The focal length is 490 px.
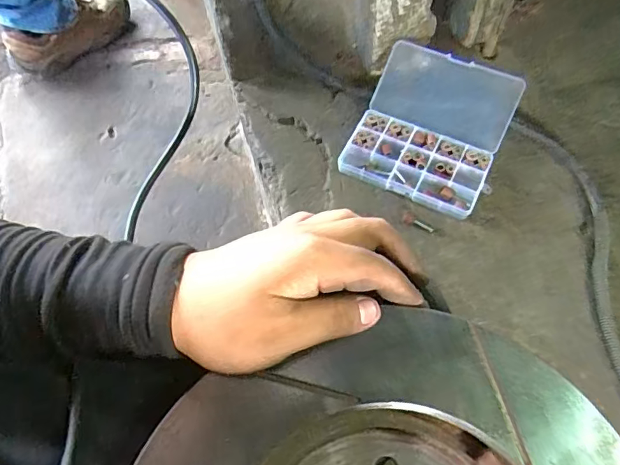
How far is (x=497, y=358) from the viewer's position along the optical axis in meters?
0.246

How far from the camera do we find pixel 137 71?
3.387 ft

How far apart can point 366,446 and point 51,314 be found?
17.7 cm

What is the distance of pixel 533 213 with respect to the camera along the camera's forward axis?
0.582 m

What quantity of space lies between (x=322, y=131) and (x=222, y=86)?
1.423ft

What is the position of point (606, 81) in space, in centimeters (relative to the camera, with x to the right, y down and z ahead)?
(40.2, -20.4, 66.2)

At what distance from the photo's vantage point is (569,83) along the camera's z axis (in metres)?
0.672

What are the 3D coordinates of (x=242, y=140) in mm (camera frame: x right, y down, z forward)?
(-129, -176, 933)

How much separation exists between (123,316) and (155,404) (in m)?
0.056

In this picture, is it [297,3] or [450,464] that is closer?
[450,464]

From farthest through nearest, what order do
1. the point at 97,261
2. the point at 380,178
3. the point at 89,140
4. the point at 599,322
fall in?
the point at 89,140 → the point at 380,178 → the point at 599,322 → the point at 97,261

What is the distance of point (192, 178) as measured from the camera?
914mm

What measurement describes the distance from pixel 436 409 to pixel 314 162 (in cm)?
43.4

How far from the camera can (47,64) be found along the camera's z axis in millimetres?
1019

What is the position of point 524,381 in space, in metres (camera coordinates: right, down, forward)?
(0.106, 0.074, 0.242)

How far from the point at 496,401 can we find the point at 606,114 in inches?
21.93

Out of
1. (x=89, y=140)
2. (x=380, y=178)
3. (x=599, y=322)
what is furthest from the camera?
(x=89, y=140)

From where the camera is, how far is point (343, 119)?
641 mm

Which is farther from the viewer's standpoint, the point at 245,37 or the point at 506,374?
the point at 245,37

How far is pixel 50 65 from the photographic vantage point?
3.346 feet

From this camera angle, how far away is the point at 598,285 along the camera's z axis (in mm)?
534

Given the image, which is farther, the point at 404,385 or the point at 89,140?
the point at 89,140

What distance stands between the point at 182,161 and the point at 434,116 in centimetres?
48.4
